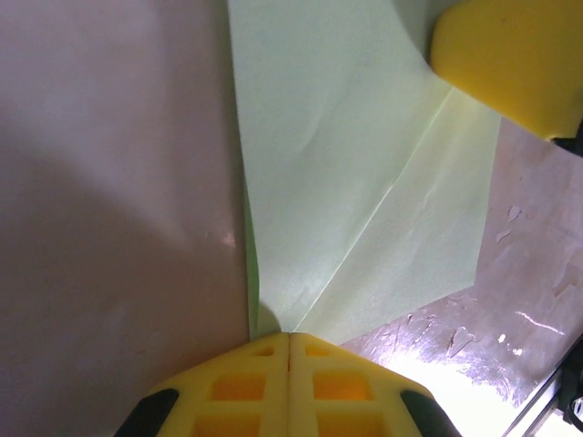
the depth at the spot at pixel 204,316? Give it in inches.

3.1 inches

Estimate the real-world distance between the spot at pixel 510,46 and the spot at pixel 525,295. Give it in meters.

0.142 meters

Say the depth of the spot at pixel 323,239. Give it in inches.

3.6 inches

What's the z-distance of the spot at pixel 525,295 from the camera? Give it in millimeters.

174 millimeters

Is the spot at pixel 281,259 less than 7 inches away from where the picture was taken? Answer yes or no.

yes

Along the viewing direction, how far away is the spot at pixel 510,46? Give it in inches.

2.9 inches

